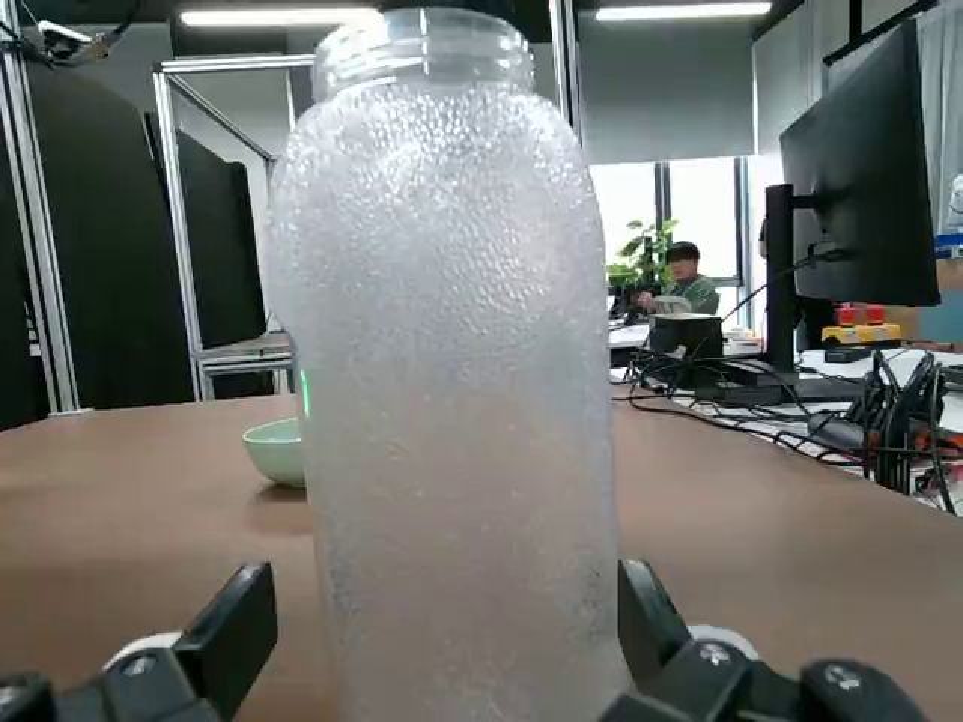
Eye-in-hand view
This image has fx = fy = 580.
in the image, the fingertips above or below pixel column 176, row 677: Above.
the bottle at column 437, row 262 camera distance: 12.0 cm.
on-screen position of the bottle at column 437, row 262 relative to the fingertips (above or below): Above.
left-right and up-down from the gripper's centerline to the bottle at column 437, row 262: 0.1 cm to the left, 7.9 cm up.
